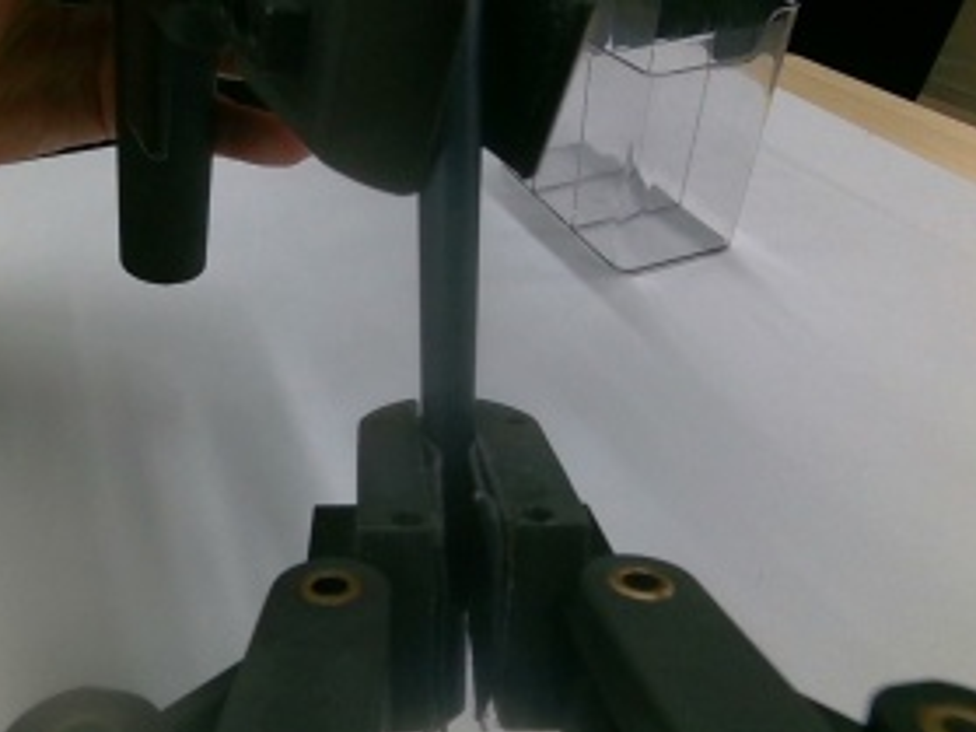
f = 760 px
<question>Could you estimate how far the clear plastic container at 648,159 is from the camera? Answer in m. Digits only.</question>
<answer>0.301</answer>
